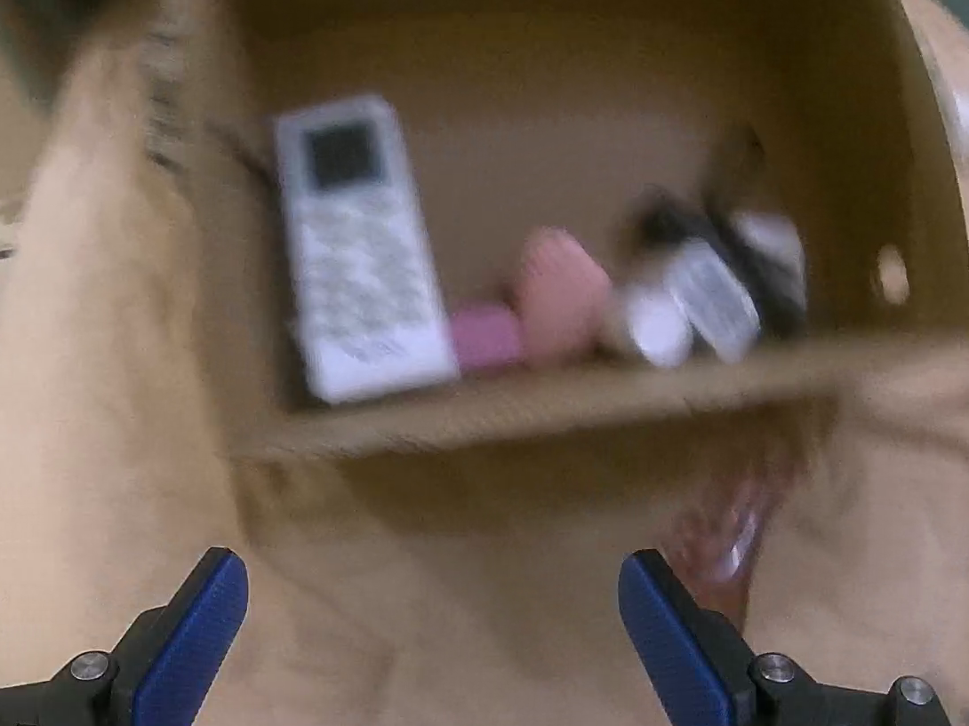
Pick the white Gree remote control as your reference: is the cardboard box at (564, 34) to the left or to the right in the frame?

right

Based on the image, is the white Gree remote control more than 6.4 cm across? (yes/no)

no

